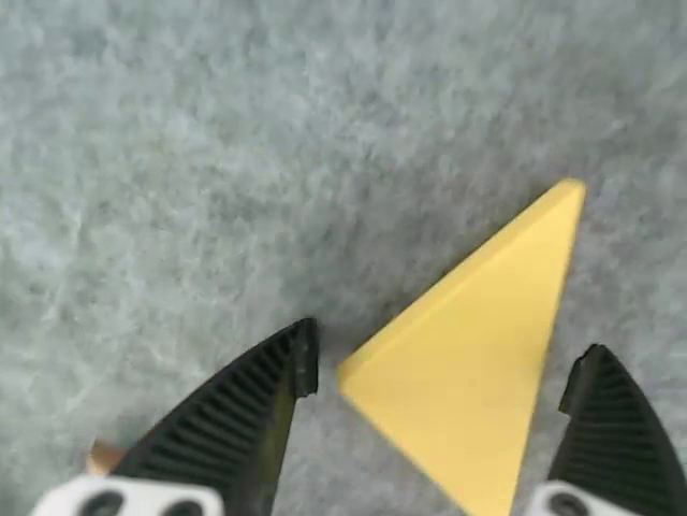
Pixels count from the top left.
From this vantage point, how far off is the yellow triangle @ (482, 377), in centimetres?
~12.3 centimetres
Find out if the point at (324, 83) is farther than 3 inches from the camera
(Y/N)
Y
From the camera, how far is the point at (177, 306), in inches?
~4.6 inches
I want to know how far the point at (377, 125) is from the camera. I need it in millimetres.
~105 millimetres
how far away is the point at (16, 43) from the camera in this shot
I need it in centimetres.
~9.7 centimetres
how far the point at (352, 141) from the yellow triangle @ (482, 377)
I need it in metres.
~0.067 metres
